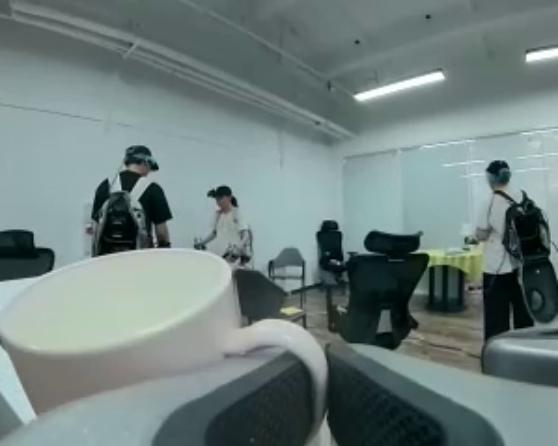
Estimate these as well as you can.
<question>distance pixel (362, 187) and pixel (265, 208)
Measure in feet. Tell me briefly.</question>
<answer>~6.0 feet</answer>
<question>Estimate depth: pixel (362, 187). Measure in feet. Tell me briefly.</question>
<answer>15.3 feet or so.</answer>
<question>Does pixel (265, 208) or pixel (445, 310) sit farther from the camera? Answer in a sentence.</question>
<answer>My answer is pixel (265, 208).</answer>
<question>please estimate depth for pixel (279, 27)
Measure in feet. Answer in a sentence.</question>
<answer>The depth is 10.6 feet.</answer>
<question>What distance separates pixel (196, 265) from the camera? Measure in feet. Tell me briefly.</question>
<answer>Approximately 0.4 feet.</answer>
